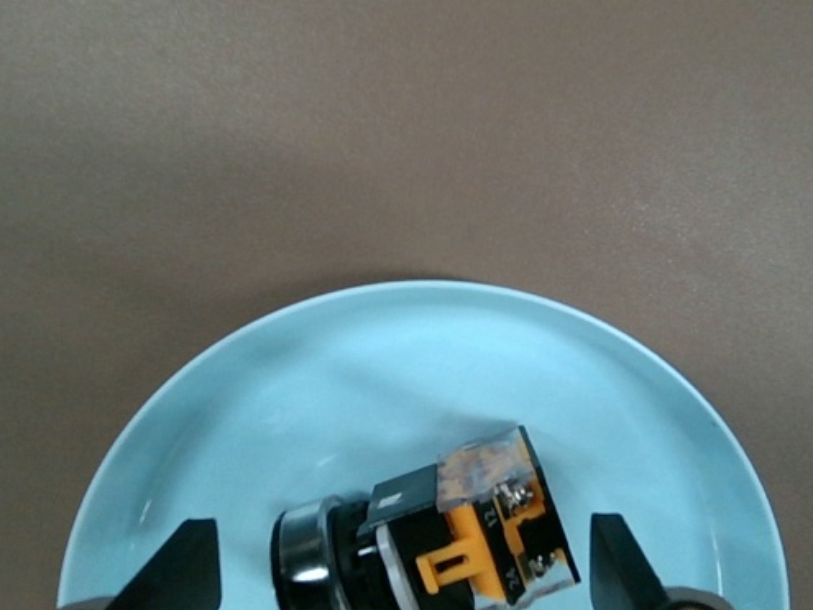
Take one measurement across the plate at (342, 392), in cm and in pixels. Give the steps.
Actual size ~ 16.5 cm
Edges: (94, 478), (757, 478)
Size in the image = 757 - 94 = 663 px
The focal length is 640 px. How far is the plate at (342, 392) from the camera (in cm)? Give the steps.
Distance from the camera = focal length * actual size / size in the image = 640 * 16.5 / 663 = 15.9 cm
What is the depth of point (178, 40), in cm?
16.3
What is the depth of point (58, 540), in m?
0.18
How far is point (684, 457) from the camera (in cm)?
17.2
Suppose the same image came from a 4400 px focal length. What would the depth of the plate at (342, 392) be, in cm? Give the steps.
Distance from the camera = focal length * actual size / size in the image = 4400 * 16.5 / 663 = 109.5 cm
